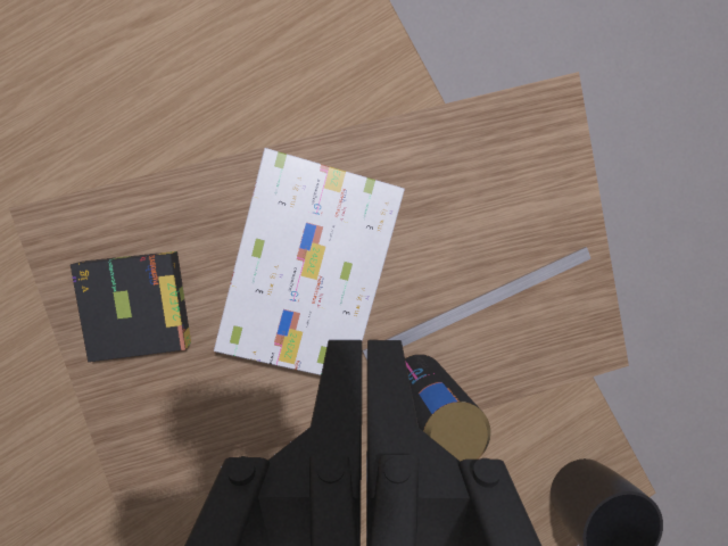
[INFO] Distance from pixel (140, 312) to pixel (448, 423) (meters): 0.278 m
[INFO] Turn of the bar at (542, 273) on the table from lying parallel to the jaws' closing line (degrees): 24°
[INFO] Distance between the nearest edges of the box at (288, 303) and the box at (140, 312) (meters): 0.031 m
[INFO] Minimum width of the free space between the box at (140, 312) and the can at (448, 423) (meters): 0.197 m
